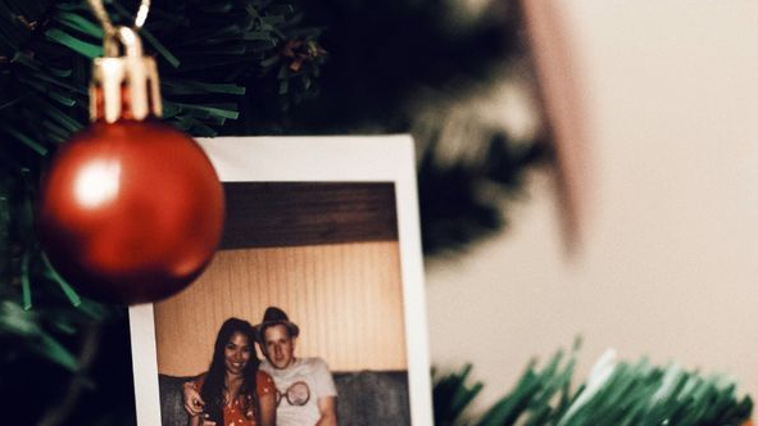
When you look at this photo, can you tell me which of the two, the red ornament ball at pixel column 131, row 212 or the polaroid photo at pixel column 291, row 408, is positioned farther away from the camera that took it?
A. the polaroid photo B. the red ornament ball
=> A. the polaroid photo
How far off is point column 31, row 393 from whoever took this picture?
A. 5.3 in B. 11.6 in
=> B. 11.6 in
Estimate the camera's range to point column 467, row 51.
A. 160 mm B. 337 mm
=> B. 337 mm
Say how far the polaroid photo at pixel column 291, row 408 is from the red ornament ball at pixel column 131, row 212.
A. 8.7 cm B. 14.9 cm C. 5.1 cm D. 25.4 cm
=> C. 5.1 cm
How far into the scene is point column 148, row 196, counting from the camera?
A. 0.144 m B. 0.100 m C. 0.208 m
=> C. 0.208 m
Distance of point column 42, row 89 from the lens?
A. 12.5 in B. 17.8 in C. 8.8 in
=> C. 8.8 in
